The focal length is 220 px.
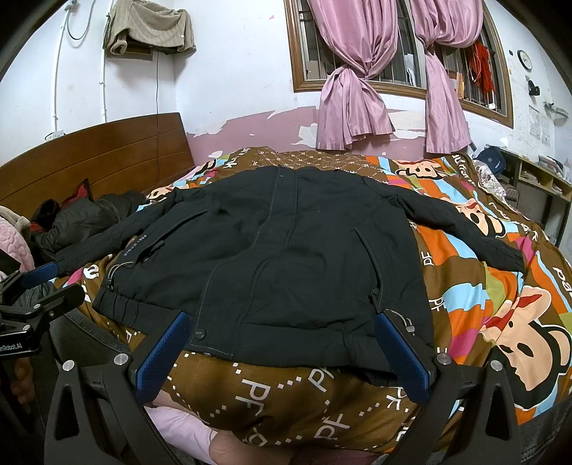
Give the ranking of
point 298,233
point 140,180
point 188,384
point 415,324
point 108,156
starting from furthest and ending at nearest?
point 140,180 > point 108,156 > point 298,233 > point 415,324 > point 188,384

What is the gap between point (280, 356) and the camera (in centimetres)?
17.5

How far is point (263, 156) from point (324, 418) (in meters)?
1.12

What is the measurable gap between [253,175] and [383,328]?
1.830 ft

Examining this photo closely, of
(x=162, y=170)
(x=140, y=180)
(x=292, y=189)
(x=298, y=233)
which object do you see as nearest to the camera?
(x=298, y=233)

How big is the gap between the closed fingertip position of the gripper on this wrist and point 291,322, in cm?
7.1

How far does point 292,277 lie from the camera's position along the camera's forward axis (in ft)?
0.77

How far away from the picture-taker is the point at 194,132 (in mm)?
1394

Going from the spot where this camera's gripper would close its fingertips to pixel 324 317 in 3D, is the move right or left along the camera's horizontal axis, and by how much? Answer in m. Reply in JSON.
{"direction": "right", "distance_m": 0.037}

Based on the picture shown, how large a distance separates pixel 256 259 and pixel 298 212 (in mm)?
221

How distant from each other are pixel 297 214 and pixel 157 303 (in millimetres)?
315

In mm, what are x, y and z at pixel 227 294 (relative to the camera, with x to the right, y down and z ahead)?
(-57, 47, 220)

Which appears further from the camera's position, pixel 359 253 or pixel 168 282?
pixel 359 253

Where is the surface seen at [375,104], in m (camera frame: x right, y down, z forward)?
(0.561, -0.869, 1.026)

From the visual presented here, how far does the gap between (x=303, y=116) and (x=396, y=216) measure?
1.15m

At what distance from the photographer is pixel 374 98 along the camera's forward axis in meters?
1.02

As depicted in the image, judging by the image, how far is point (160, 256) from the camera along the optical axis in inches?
11.07

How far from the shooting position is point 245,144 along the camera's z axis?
1.40 metres

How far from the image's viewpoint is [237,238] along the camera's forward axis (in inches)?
13.62

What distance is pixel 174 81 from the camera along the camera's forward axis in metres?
1.17

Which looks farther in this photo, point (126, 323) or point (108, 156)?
point (108, 156)

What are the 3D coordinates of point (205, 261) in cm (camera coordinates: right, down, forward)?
(-10.2, 1.6, 27.8)

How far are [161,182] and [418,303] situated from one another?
138.3cm

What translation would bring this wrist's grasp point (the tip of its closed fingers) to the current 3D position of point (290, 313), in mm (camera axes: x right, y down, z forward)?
(7, 24, 69)

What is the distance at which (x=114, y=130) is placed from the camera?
2.449 ft

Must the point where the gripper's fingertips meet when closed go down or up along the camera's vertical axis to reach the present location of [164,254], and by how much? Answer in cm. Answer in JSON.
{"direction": "up", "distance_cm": 2.8}

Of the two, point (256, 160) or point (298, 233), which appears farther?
point (256, 160)
